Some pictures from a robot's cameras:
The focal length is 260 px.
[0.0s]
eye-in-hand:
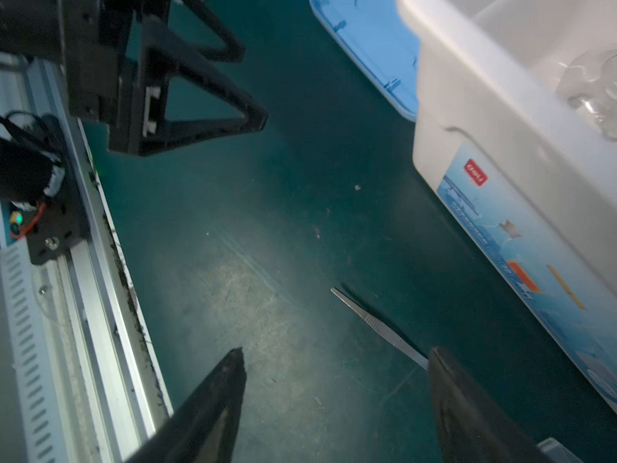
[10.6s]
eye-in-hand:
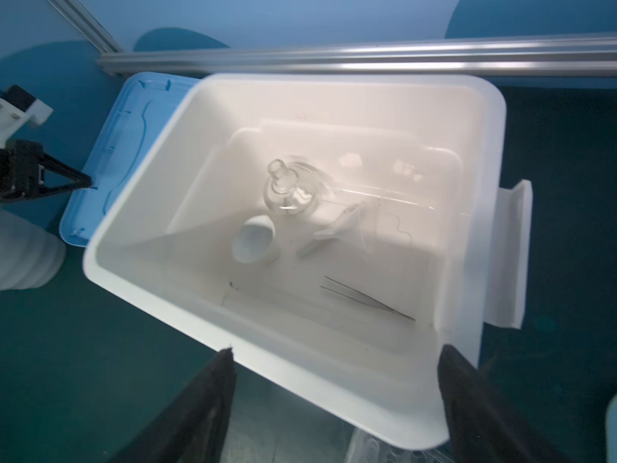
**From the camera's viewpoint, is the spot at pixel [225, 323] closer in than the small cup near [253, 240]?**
yes

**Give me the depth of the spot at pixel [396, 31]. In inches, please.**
The depth is 13.9 inches.

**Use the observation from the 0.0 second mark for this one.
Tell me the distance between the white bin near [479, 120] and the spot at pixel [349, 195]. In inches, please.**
Around 6.3 inches, point to point.

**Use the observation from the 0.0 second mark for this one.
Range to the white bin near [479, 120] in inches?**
4.4 inches, roughly.

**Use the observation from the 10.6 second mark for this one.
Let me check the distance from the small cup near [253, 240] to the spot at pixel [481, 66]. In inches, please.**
approx 14.2 inches

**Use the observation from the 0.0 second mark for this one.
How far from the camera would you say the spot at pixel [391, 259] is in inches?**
Depth: 9.6 inches.

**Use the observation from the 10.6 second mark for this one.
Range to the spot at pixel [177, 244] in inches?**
That's 12.8 inches.

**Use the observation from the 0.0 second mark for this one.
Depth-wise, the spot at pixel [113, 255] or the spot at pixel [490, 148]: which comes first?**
The spot at pixel [490, 148].

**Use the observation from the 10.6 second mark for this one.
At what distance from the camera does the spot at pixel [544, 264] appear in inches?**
The depth is 10.5 inches.

